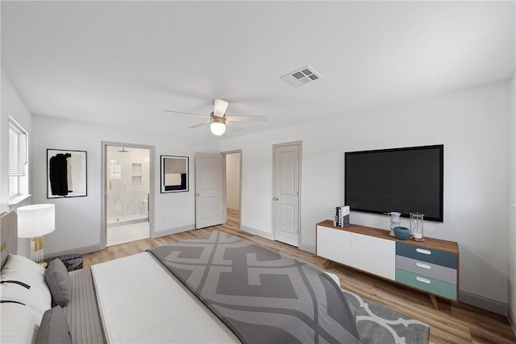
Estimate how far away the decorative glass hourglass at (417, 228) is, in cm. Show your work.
Opposite edges: (416, 212), (417, 241)
Actual size ≈ 35.2 cm
Apparent size = √((417 - 416)² + (241 - 212)²) = 29 px
Focal length ≈ 200 px
Distance from the camera = focal length × actual size / apparent size = 200 × 35.2 / 29 = 242.8 cm
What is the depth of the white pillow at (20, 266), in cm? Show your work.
Opposite edges: (1, 269), (45, 269)
Actual size ≈ 32.4 cm
Apparent size = 45 - 1 = 44 px
Distance from the camera = focal length × actual size / apparent size = 200 × 32.4 / 44 = 147.3 cm
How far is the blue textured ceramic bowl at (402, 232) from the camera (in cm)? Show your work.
Opposite edges: (393, 233), (410, 233)
Actual size ≈ 20.1 cm
Apparent size = 410 - 393 = 17 px
Distance from the camera = focal length × actual size / apparent size = 200 × 20.1 / 17 = 236.5 cm
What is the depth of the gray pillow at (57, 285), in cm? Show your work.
Opposite edges: (51, 260), (65, 306)
Actual size ≈ 35.5 cm
Apparent size = √((65 - 51)² + (306 - 260)²) = 48 px
Distance from the camera = focal length × actual size / apparent size = 200 × 35.5 / 48 = 147.9 cm
